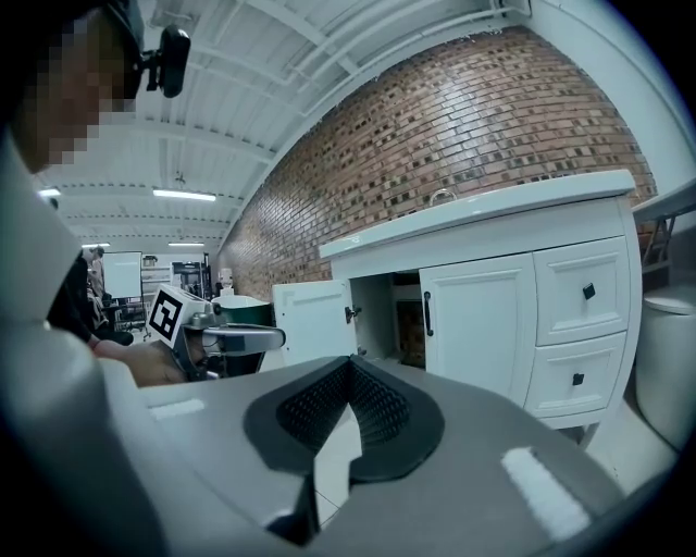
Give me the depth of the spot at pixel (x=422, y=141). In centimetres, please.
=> 77 centimeters
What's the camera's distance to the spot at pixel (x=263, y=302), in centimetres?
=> 229 centimeters
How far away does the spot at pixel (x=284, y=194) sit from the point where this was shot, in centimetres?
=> 183 centimeters
